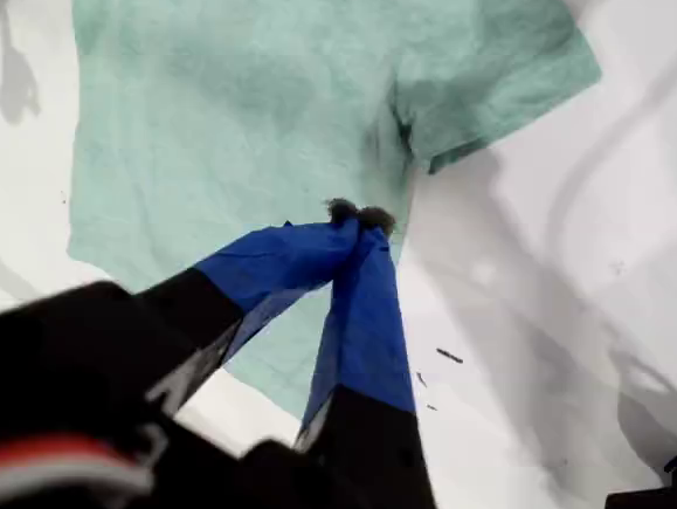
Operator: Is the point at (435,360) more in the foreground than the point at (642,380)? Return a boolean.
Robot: False
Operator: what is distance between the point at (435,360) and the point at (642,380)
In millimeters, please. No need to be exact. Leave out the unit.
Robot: 105
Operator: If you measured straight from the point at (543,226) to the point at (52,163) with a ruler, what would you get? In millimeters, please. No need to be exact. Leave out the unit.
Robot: 399
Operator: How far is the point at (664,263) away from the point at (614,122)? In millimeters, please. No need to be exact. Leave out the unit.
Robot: 67
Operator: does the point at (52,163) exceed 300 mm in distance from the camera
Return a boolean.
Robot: True
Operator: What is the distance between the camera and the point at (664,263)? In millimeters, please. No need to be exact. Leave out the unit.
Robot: 258
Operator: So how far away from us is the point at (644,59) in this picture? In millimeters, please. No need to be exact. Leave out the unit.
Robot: 240
